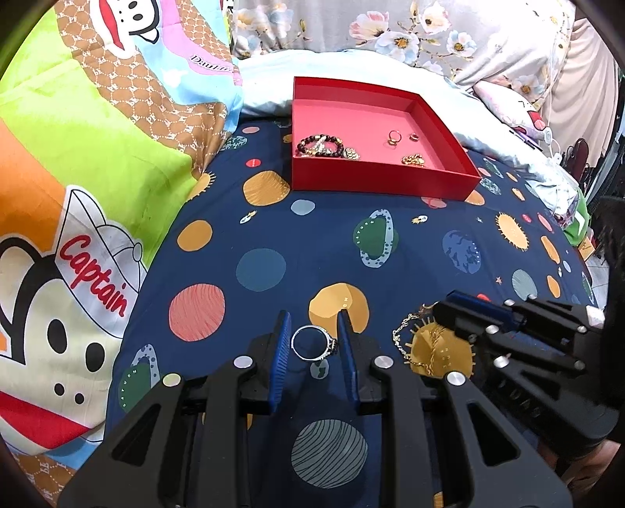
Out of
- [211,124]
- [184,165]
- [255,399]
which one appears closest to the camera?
[255,399]

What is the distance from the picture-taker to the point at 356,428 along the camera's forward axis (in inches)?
4.79

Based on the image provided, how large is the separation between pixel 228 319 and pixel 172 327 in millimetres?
46

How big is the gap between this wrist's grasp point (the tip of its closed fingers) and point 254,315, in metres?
0.056

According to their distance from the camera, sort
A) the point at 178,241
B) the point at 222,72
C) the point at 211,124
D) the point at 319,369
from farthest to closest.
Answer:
the point at 222,72
the point at 211,124
the point at 178,241
the point at 319,369

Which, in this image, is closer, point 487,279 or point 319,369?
point 319,369

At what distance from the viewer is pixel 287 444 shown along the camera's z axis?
0.369ft

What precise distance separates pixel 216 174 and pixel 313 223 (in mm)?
150

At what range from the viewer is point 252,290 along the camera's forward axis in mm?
179

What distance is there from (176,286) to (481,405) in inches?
8.17

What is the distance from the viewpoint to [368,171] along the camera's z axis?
237 mm

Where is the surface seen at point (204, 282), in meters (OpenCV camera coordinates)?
(-0.088, 0.023, 0.179)

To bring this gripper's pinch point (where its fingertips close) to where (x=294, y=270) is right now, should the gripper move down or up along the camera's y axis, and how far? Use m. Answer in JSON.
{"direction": "up", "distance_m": 0.021}

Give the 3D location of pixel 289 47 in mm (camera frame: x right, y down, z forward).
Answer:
(-109, -976, 821)

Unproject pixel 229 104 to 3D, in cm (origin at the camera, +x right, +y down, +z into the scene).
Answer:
(-13.2, -23.6, 31.3)

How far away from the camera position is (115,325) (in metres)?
0.147

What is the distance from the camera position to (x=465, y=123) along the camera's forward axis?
46.3cm

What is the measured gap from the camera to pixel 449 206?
26.8cm

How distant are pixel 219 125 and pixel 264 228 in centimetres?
20.4

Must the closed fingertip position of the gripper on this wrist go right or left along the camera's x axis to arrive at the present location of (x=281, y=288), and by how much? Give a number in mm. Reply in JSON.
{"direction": "left", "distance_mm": 24}

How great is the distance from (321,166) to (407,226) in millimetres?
108

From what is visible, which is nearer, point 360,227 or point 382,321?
point 382,321

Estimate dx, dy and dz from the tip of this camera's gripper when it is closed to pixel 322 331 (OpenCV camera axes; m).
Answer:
(0.007, 0.020, 0.033)

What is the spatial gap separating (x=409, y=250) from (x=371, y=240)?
0.039 meters

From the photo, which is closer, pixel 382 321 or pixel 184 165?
pixel 382 321

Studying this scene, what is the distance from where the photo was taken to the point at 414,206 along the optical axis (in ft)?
0.844

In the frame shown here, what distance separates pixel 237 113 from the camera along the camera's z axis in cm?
35.8
